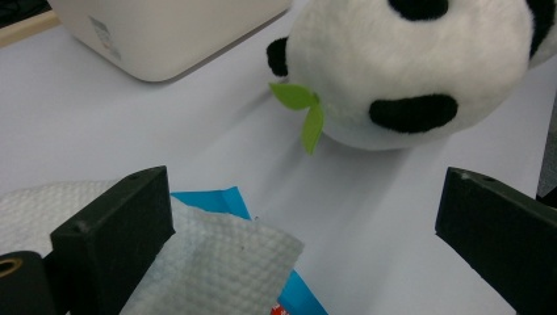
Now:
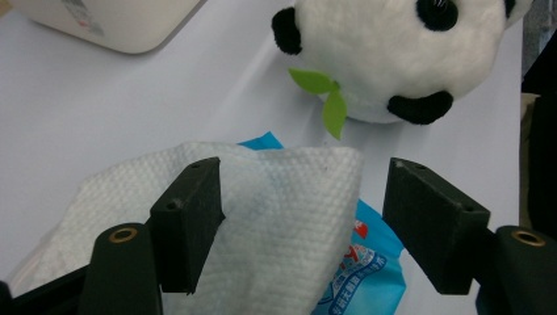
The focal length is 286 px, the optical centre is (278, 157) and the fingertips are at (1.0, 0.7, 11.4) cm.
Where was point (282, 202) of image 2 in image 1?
[185, 273]
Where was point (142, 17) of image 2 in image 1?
[159, 50]
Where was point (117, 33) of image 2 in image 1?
[132, 59]
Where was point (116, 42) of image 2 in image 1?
[130, 67]
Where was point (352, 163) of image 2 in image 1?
[279, 248]
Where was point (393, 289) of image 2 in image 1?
out of view
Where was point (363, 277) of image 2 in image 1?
out of view
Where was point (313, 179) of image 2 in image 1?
[226, 256]
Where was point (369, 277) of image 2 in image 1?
out of view
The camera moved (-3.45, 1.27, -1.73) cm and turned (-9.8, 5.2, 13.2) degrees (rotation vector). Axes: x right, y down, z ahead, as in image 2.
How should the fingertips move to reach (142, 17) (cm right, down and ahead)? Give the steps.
In image 1: (159, 50)
Lens distortion: small
Without the rotation = (159, 50) rotated by (9.8, -5.2, -13.2) degrees = (86, 22)
Disparity in x = 86 - 142 = -56 px
Pixels from centre = 86 - 278 = -192 px
Depth = (focal length * move right - pixels from centre * move ahead) / disparity = (286 * (-3.45) - (-192) * (-1.73)) / (-56) = (-986.7 - 332.16) / (-56) = -1318.86 / (-56) = 23.6 cm
Right of the camera ~ -11.3 cm
Down from the camera ~ -11.7 cm
From the fingertips = (right, down, depth) - fingertips = (-11.3, -11.7, 23.6) - (1.0, 0.7, 11.4) = (-12.3, -12.4, 12.2) cm
Is that point where the fingertips would close? no
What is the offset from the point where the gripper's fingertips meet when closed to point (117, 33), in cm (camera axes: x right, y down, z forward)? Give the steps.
In image 1: (132, 59)
Lens distortion: small
Without the rotation = (132, 59) rotated by (9.8, -5.2, -13.2) degrees = (58, 38)
Disparity in x = 58 - 117 = -59 px
Pixels from centre = 58 - 278 = -220 px
Depth = (focal length * move right - pixels from centre * move ahead) / disparity = (286 * (-3.45) - (-220) * (-1.73)) / (-59) = (-986.7 - 380.6) / (-59) = -1367.3 / (-59) = 23.2 cm
Right of the camera ~ -13.2 cm
Down from the camera ~ -10.2 cm
From the fingertips = (right, down, depth) - fingertips = (-13.2, -10.2, 23.2) - (1.0, 0.7, 11.4) = (-14.2, -10.9, 11.8) cm
Is that point where the fingertips would close? no
